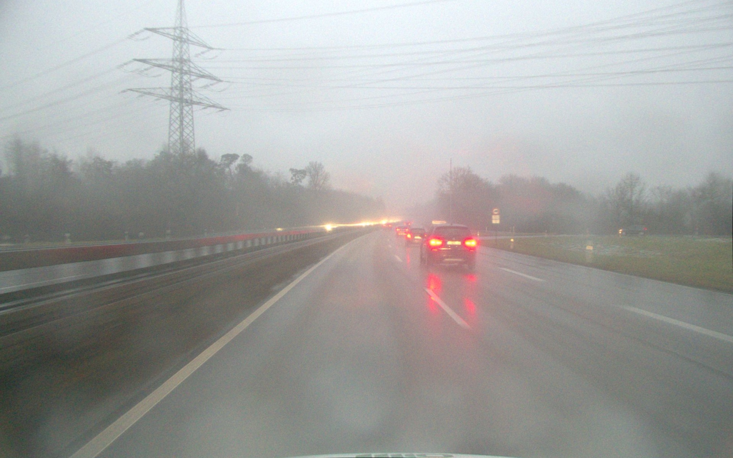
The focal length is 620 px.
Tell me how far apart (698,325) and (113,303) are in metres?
9.03

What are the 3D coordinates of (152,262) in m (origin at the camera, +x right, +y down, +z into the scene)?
(-3.91, 0.63, 10.95)

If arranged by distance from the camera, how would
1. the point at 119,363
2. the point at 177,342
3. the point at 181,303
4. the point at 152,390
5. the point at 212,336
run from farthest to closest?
the point at 181,303 > the point at 212,336 > the point at 177,342 > the point at 119,363 > the point at 152,390

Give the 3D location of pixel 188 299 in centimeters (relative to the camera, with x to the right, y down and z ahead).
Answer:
(-372, 143, 1241)

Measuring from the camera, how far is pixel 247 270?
1907 cm

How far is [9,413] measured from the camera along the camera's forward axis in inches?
190

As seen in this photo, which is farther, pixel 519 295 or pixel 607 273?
pixel 519 295

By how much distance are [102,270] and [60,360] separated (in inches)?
68.9

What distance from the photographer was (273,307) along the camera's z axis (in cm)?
1160

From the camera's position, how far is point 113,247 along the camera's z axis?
8130 mm

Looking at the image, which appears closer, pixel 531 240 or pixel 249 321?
pixel 249 321

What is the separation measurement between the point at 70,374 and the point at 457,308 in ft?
23.9

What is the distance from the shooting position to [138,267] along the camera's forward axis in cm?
951

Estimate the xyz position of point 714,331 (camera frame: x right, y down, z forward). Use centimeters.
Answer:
(535, 159, 965)

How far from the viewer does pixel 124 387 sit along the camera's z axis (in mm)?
5876

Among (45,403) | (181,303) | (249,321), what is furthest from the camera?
(181,303)

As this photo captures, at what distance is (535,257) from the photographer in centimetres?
5179

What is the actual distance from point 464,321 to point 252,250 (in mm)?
11258

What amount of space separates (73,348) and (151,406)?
280cm

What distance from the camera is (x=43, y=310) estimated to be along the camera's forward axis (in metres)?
6.05

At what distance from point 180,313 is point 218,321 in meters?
0.92

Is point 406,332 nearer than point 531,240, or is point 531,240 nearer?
point 406,332

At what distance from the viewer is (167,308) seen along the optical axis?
1113 cm
